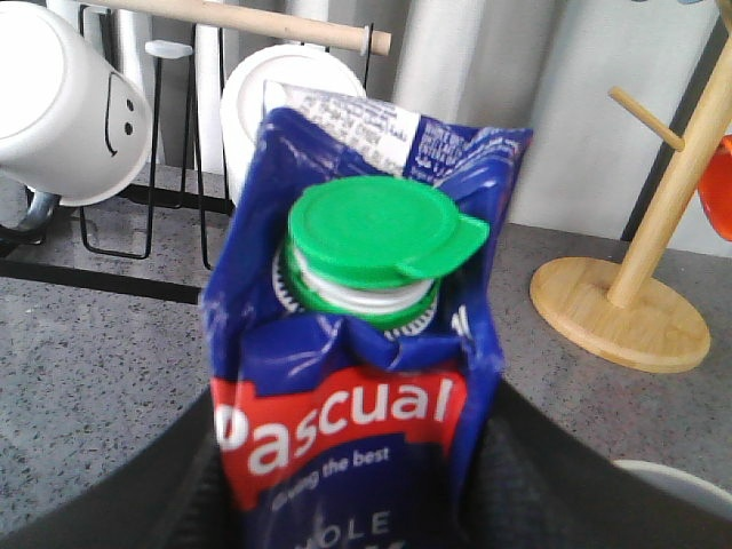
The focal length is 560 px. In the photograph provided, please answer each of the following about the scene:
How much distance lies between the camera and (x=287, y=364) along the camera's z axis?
7.5 cm

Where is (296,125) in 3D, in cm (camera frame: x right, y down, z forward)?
(-1.2, -2.1, 9.6)

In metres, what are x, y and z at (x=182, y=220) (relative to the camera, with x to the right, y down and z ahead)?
(-0.150, -0.024, 0.458)

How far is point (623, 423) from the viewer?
0.334 meters

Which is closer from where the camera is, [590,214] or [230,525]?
[230,525]

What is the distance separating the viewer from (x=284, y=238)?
0.089 metres

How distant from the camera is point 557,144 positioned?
495mm

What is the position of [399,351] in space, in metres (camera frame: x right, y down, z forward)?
(0.005, 0.015, 0.080)

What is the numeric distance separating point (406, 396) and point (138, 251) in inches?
14.39

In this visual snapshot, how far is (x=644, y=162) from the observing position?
48.3 centimetres

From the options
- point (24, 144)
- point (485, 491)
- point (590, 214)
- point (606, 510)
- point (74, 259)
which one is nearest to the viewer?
point (606, 510)

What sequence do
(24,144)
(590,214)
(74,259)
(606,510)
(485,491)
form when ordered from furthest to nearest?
(590,214) → (74,259) → (24,144) → (485,491) → (606,510)

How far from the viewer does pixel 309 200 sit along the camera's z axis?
0.087 meters

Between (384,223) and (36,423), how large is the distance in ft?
0.900

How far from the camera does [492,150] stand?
0.098m

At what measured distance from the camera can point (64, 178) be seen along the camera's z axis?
0.304 m

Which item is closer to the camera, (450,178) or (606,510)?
(606,510)

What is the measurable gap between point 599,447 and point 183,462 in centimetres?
29.9

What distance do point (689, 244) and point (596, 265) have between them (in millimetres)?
132

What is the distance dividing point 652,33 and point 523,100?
0.351 feet

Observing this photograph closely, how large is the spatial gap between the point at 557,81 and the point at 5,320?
437mm

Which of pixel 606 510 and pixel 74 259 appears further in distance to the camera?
pixel 74 259

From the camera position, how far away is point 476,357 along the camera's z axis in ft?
0.271
